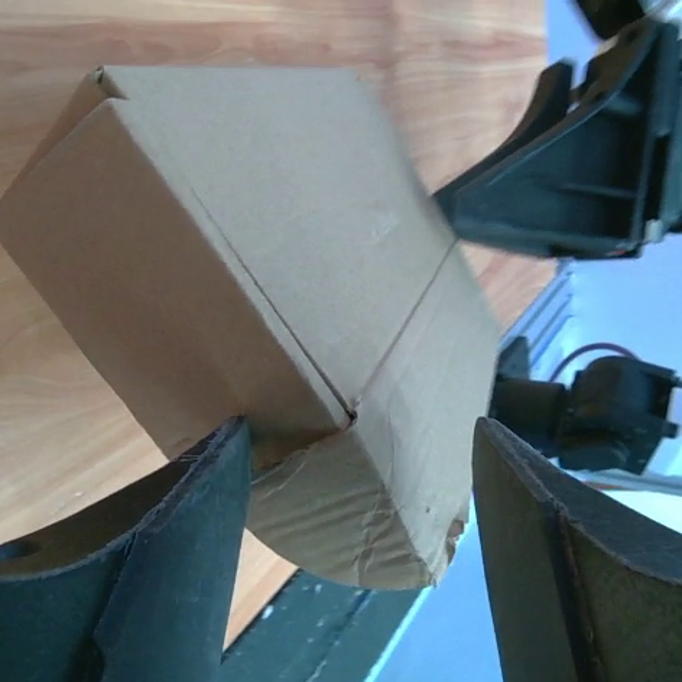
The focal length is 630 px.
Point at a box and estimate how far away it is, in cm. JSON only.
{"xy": [221, 230], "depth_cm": 13.2}
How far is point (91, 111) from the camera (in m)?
0.121
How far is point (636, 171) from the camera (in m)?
0.269
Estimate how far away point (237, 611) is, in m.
0.306
